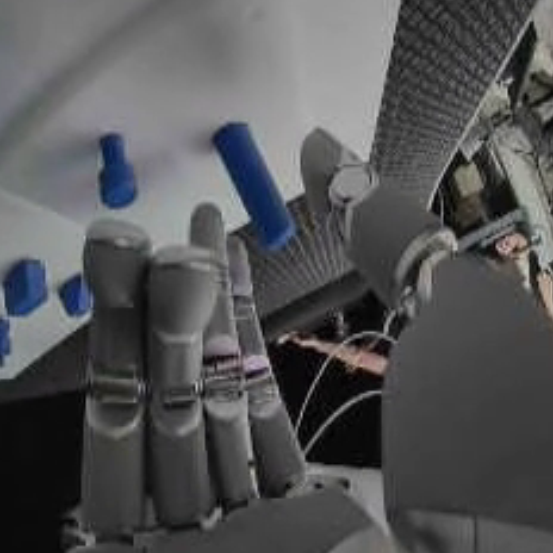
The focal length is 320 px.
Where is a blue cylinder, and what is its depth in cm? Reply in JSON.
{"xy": [251, 184], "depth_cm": 12.2}
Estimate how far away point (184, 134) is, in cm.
11.7
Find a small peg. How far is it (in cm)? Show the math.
Location: (115, 170)
Endpoints: (117, 134), (117, 208)
Size in pixels = 208 − 134 = 74 px
Physical size ≈ 2.2 cm
Distance from the camera = focal length × physical size / size in pixels = 320 × 2.2 / 74 = 9.5 cm
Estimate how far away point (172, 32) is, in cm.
7.6
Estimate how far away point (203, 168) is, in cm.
14.4
